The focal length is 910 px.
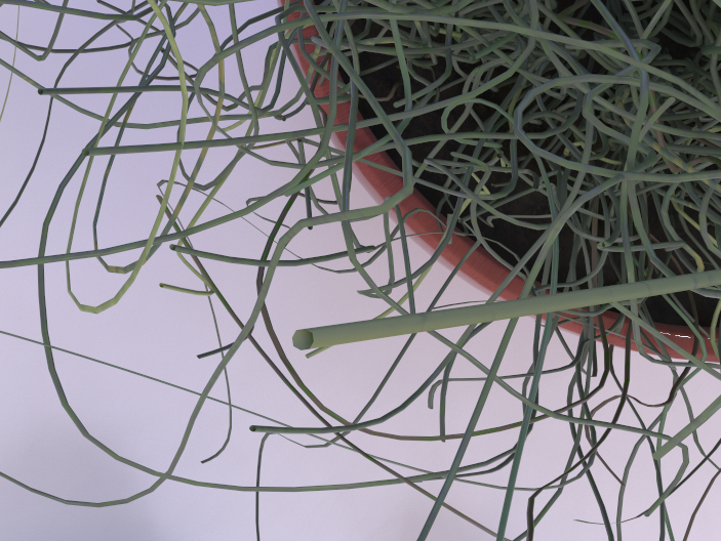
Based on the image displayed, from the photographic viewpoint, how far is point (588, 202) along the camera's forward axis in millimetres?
238

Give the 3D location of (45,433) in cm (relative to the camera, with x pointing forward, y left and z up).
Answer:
(33, 11, -6)

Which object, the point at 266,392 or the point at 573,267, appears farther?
the point at 266,392

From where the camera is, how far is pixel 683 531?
34 centimetres

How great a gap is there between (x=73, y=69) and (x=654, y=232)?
0.69 feet

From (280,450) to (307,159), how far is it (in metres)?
0.11

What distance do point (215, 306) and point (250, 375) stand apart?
0.09 ft

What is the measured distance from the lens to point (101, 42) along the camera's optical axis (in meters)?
0.32

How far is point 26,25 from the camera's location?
0.32m

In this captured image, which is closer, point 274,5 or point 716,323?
point 716,323

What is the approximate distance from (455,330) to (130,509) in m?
0.14

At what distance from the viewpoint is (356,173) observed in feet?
0.77

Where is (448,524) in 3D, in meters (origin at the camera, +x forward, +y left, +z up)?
(0.34, -0.03, -0.09)

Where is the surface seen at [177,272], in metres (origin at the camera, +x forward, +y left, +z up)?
(0.33, 0.07, 0.00)

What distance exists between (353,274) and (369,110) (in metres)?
0.11

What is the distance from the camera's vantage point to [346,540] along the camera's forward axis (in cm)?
34

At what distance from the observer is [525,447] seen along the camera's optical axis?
34 centimetres

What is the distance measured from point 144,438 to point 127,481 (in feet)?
0.06

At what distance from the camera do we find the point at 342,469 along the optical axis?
0.34m

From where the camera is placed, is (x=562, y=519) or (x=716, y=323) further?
(x=562, y=519)

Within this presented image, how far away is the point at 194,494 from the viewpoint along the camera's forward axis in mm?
334
